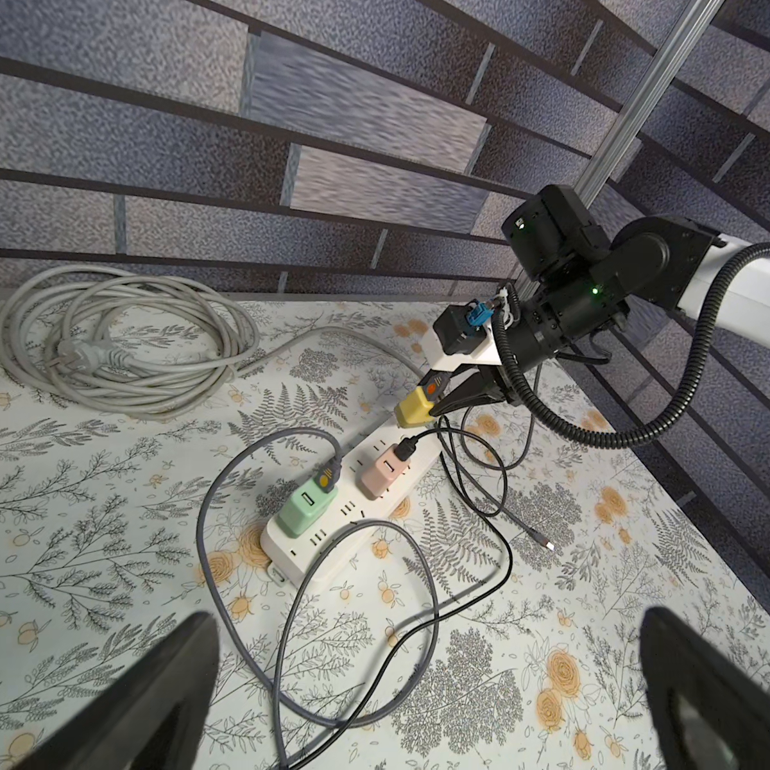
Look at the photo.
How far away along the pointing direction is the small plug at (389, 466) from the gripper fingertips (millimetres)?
~283 millimetres.
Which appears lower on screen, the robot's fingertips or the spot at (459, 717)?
The spot at (459, 717).
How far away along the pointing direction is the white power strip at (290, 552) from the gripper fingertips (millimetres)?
~214 millimetres.
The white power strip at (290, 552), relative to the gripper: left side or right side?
Left.
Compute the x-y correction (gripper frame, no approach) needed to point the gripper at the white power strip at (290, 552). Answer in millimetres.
Left 116 millimetres; down 208 millimetres.
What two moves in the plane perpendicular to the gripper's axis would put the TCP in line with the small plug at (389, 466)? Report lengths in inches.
Left 1.3 inches; down 6.8 inches.
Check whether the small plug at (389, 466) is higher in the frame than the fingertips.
Yes.
